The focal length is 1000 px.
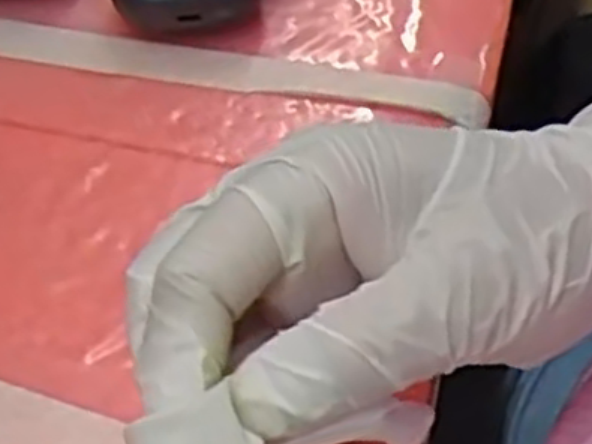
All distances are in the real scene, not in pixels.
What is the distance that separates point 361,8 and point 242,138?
0.080m

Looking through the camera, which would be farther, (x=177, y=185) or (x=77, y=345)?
(x=177, y=185)

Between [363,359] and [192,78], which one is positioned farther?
[192,78]

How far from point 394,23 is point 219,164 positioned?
9.6 centimetres

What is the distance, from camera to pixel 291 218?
20.4 centimetres

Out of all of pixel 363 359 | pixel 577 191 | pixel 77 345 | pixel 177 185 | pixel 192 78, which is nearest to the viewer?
pixel 363 359

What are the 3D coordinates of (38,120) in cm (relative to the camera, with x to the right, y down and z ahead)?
(-8.9, -3.5, 34.3)

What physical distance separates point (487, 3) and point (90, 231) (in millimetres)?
177

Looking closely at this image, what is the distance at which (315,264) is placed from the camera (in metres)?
0.211

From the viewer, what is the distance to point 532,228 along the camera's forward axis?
0.674 feet

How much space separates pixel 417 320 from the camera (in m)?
0.191

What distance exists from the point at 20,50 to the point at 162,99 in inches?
2.42

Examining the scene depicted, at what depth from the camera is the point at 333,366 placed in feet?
0.619

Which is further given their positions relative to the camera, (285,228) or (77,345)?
(77,345)

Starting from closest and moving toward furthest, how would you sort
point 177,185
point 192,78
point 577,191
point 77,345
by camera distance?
point 577,191 < point 77,345 < point 177,185 < point 192,78

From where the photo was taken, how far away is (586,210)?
214mm

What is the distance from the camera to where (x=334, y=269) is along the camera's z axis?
8.39 inches

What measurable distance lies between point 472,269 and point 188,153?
158 millimetres

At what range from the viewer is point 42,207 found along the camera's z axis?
321mm

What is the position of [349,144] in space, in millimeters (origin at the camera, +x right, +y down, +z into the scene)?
(11, -16, 211)

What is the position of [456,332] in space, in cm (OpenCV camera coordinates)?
(3.1, 2.1, 19.4)

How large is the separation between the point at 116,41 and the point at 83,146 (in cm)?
5.4

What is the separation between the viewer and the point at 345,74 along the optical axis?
35.7 centimetres
